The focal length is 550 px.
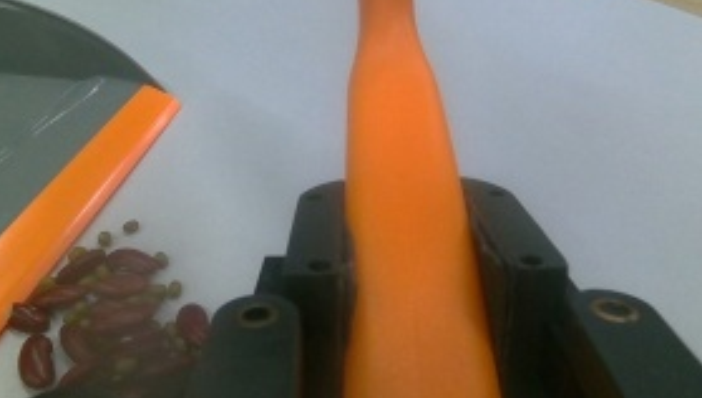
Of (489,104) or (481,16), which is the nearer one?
(489,104)

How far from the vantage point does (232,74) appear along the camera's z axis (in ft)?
0.814

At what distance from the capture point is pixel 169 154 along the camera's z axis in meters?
0.206

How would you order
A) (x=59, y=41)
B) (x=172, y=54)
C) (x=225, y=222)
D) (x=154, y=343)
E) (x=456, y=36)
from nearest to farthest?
(x=154, y=343) → (x=225, y=222) → (x=59, y=41) → (x=172, y=54) → (x=456, y=36)

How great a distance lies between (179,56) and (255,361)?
0.738 feet

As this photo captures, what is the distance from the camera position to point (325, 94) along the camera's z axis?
0.792 ft

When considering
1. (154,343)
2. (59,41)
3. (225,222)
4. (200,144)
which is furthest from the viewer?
(59,41)

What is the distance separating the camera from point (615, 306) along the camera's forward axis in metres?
0.071

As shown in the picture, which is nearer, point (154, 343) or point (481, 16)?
point (154, 343)

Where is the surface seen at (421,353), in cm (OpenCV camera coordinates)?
(1.0, 2.1, 7.5)

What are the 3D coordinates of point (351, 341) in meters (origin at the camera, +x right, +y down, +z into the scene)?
(0.000, 0.021, 0.080)

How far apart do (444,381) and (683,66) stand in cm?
27.5

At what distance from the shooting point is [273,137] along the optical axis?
21.7cm

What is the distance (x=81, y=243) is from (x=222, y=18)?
15.7 cm

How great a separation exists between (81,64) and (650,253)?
0.238 m

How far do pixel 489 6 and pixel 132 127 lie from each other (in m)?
0.212

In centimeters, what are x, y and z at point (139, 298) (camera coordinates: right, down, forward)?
(-6.1, 2.9, 15.9)

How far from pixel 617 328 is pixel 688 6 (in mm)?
405

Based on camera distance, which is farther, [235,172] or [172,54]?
[172,54]

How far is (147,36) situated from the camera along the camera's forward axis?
0.879ft

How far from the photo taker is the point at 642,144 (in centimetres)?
22.9

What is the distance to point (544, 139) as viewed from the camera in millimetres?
227

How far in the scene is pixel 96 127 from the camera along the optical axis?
0.211m
